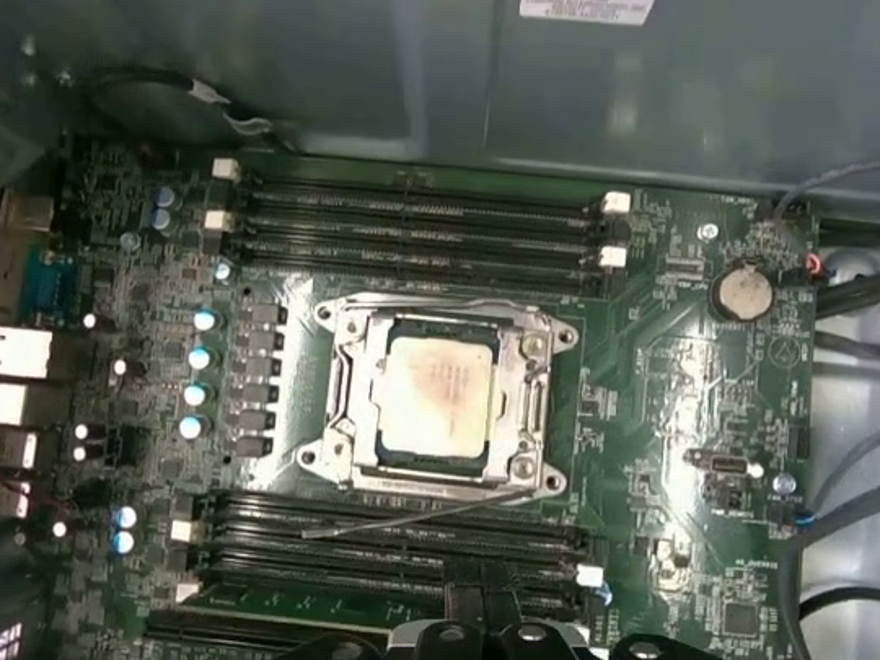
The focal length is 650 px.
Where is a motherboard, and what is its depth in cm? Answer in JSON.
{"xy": [333, 351], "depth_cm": 25.1}
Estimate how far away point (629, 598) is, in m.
0.24
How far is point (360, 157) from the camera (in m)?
0.26
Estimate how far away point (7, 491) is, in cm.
23.8
